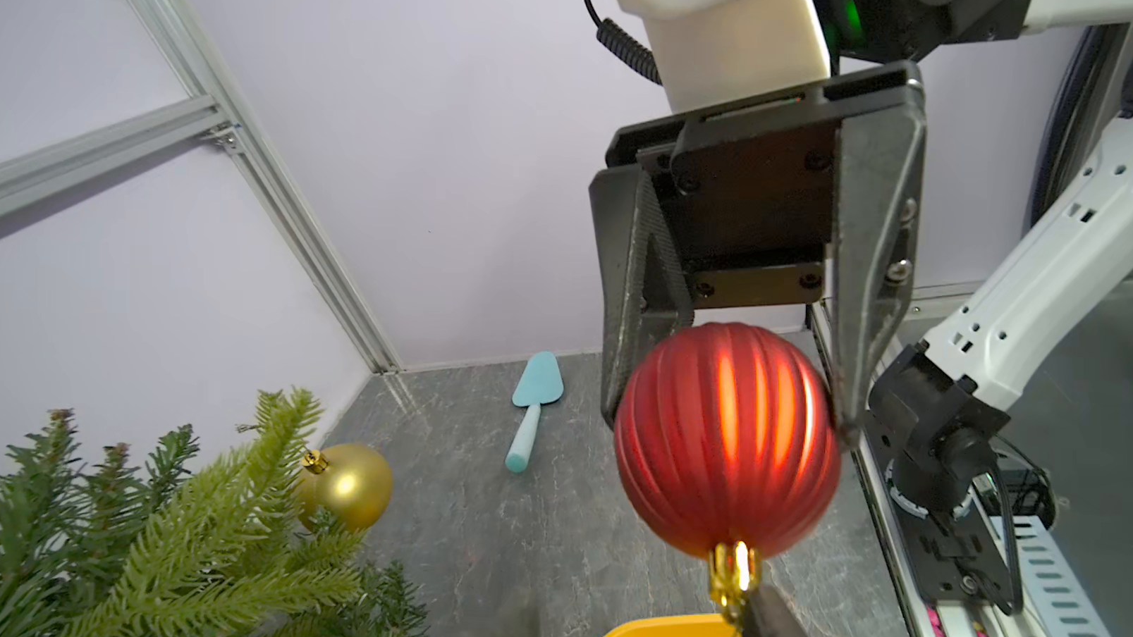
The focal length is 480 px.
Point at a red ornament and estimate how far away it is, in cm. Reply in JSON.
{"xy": [727, 444], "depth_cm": 9.4}
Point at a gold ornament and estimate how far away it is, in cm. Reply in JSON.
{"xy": [346, 483], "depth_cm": 30.3}
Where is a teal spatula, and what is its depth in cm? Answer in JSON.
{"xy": [539, 389], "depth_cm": 66.7}
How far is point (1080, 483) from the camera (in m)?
0.436
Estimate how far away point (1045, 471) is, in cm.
45.0
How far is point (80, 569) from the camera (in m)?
0.193
